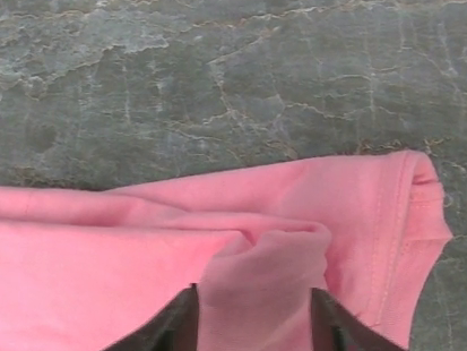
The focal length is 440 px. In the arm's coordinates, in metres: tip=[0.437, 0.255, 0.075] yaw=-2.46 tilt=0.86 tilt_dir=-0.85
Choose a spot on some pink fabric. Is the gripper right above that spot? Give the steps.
Pink fabric: pixel (17, 290)
Where the gripper would land: (255, 295)
Offset right in the image ≈ -0.094 m
Offset up in the image ≈ 0.000 m
Image right, in the arm's axes = (cos(yaw), sin(yaw)) = (cos(-2.46), sin(-2.46)) = (-0.777, -0.630)
Image up, in the arm's axes = (-sin(yaw), cos(yaw)) = (0.630, -0.777)
Move = offset right · image right + offset up · image up = -0.094 · (-0.777, -0.630) + 0.000 · (0.630, -0.777) = (0.073, 0.059) m
Target = tip + move = (0.437, 0.255) + (0.073, 0.059) = (0.510, 0.314) m
Length of the move = √(0.073² + 0.059²) = 0.094 m
Lined up (within 0.02 m)? 0.094 ≥ 0.02, so no
